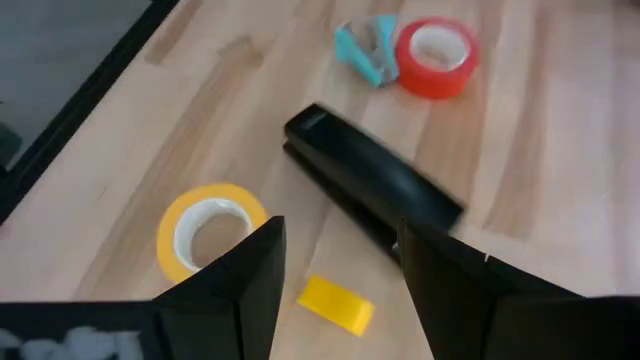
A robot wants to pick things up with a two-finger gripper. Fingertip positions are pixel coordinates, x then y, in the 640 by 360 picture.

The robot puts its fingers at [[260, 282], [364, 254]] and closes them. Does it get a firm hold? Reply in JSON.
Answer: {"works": false, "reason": "slips"}

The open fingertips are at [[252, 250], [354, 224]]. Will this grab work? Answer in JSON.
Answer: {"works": false, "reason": "misses"}

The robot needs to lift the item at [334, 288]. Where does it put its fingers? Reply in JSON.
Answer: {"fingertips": [[317, 339], [349, 273]]}

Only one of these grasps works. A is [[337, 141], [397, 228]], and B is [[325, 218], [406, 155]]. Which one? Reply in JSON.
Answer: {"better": "B", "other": "too_narrow"}

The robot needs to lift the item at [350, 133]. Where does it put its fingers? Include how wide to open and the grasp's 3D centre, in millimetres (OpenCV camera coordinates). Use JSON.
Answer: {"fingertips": [[320, 211], [397, 149]], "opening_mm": 65, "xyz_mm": [26, -1, 198]}

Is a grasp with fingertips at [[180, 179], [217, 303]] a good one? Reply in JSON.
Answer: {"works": true}

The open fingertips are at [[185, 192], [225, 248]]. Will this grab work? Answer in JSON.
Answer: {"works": true}

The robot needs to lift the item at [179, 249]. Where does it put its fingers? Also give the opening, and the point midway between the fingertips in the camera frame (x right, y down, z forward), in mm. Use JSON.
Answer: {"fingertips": [[166, 207], [273, 248]], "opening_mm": 73, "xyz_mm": [-60, 29, 198]}

